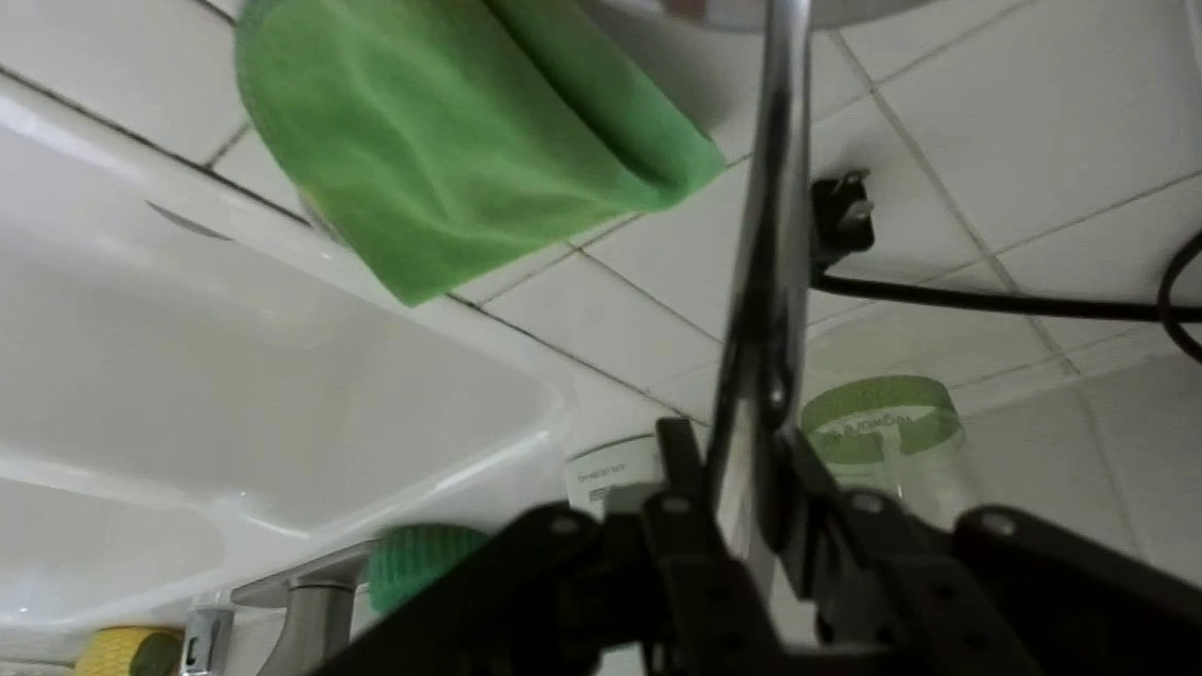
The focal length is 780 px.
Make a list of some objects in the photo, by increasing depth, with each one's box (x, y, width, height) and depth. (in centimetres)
- green cloth: [236, 0, 489, 305], 20.3 cm
- white container: [800, 375, 180, 153], 33.4 cm
- white container: [566, 435, 99, 83], 45.2 cm

